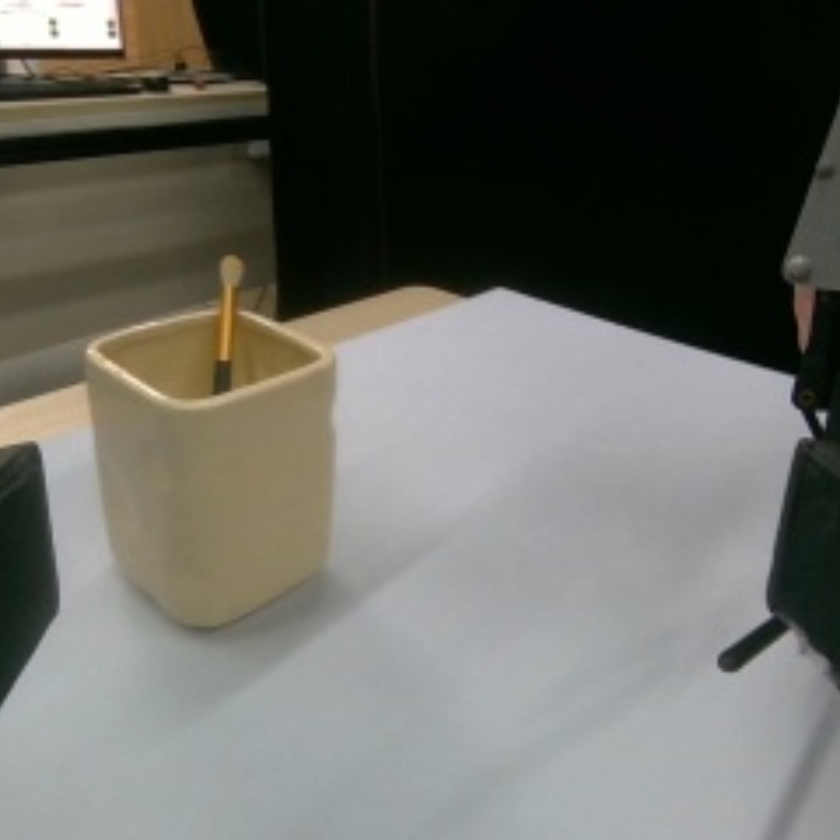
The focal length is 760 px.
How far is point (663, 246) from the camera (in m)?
1.092
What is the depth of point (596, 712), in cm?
28.7
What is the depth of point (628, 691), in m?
0.296
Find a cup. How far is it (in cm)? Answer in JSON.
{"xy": [211, 460], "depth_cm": 27.1}
